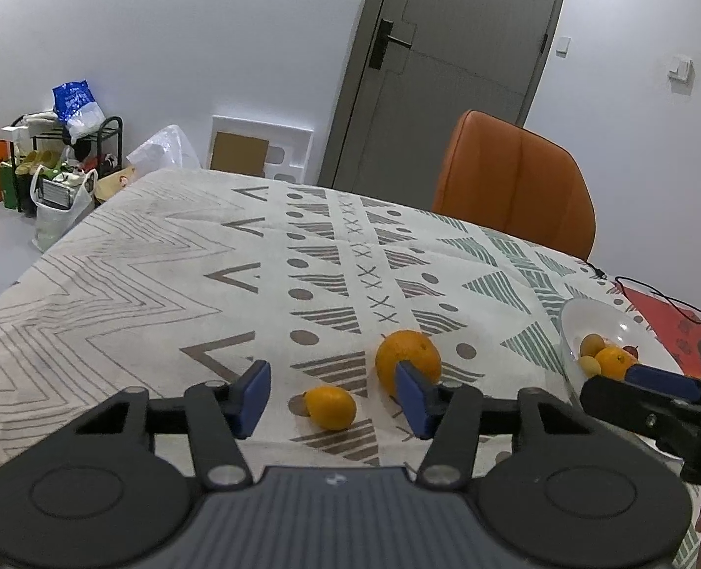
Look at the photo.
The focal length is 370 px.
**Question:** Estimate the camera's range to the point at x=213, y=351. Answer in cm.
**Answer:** Somewhere near 20.3 centimeters.

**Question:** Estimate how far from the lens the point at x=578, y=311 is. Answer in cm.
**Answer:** Roughly 31.3 centimeters from the viewpoint.

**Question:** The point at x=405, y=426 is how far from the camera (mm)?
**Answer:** The point at x=405, y=426 sits about 204 millimeters away.

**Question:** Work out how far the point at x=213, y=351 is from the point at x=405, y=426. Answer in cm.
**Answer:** ~12.2 centimeters

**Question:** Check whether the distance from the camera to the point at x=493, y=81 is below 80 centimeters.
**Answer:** no

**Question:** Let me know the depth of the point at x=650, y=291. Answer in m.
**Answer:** Estimated at 0.589 meters.

